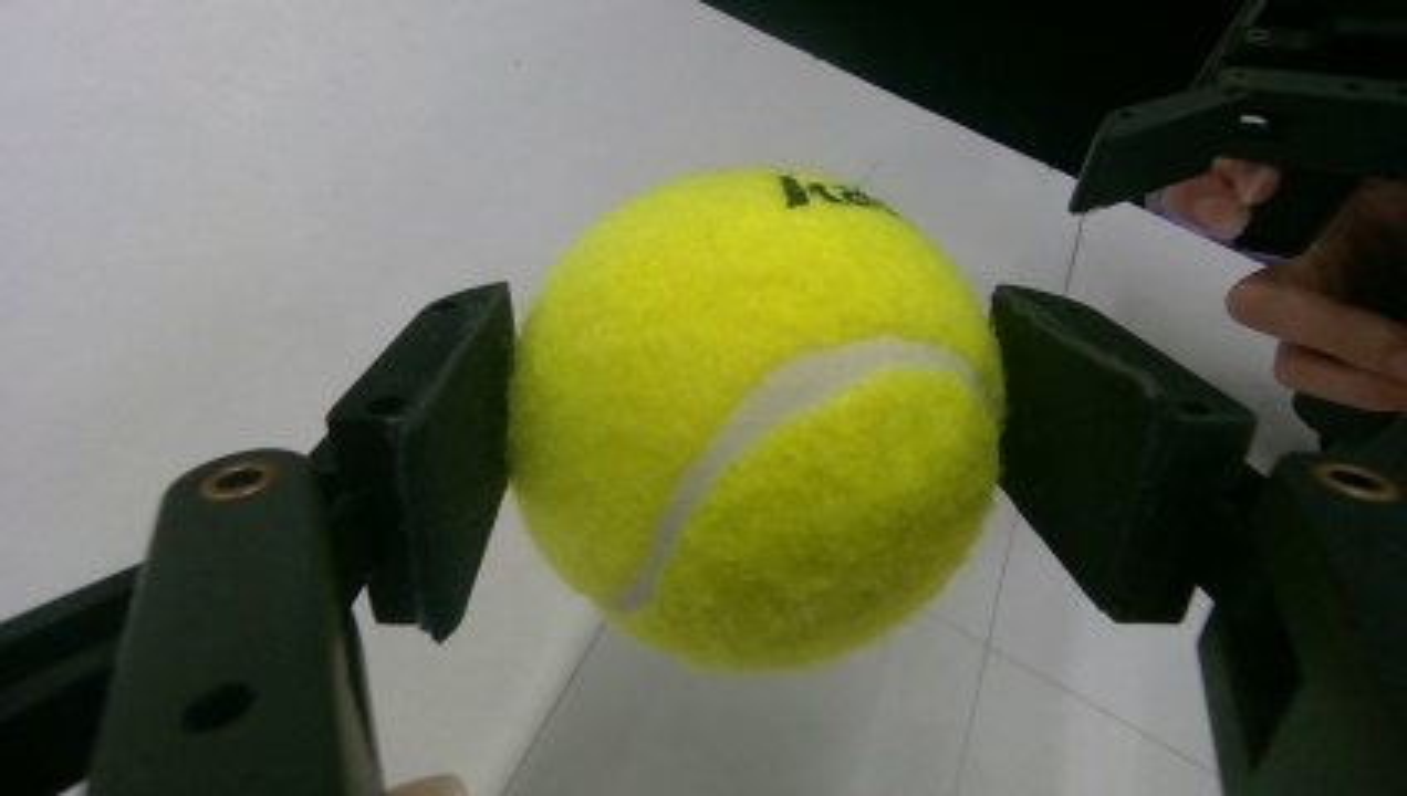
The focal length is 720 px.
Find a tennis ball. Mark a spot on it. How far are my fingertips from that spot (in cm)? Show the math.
Where the fingertips would meet: at (734, 366), depth ≈ 10.8 cm
Tennis ball: at (754, 426), depth ≈ 6.5 cm
Ahead = object depth − fingertip depth = 6.5 − 10.8 = -4.3 cm
Right of the fingertips ≈ 0.0 cm
Down from the fingertips ≈ 0.7 cm
Distance = √(ahead² + right² + down²) = √((-4.3)² + 0.0² + 0.7²) = 4.4 cm
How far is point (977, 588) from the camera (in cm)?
20.4
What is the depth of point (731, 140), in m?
0.302
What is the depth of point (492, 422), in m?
0.092
